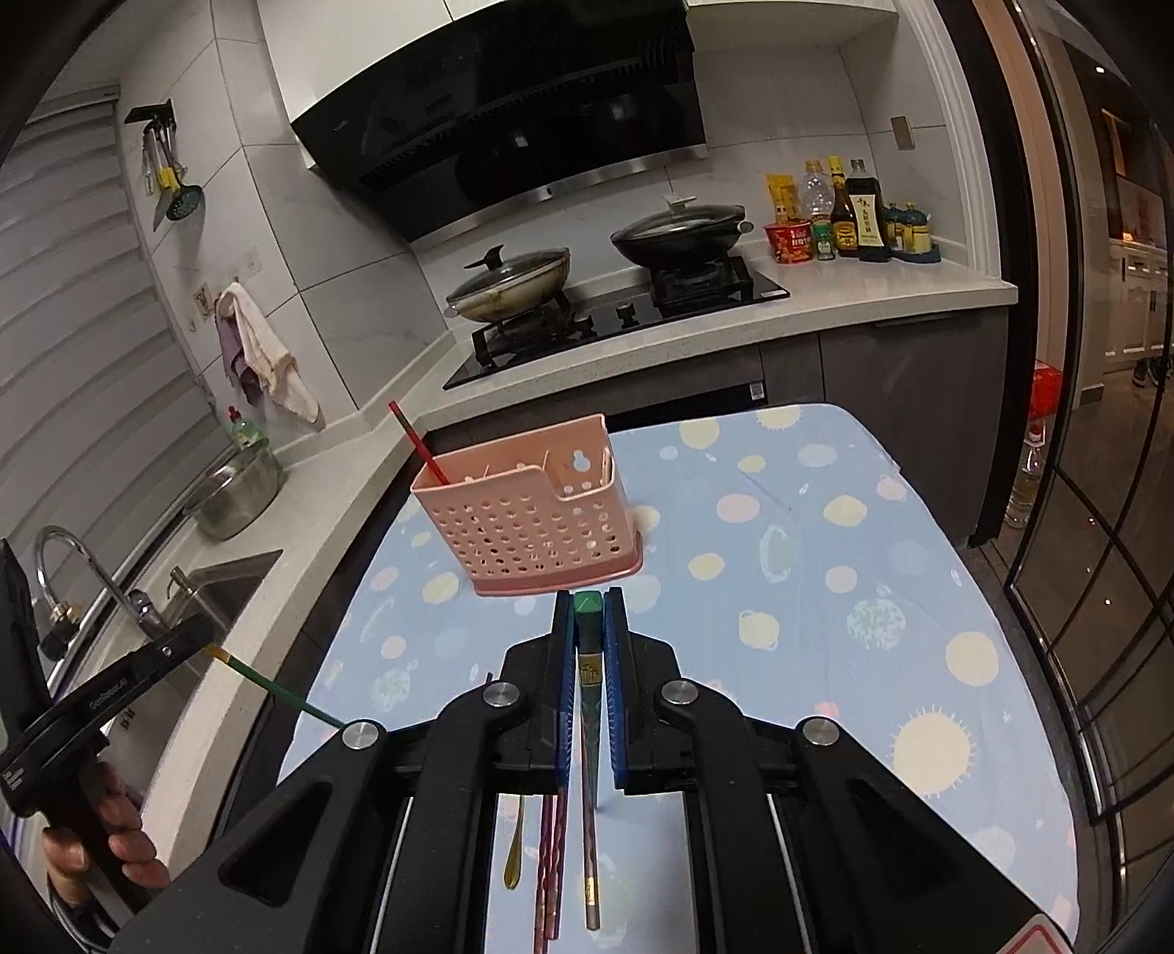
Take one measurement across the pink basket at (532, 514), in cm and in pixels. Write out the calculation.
Physical size ≈ 15.8 cm
Edge pixels: (505, 438), (547, 592)
Size in the image = √((547 − 505)² + (592 − 438)²) = 160 px
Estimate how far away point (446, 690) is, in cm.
38.3
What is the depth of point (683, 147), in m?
0.92
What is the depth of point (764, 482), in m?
0.48
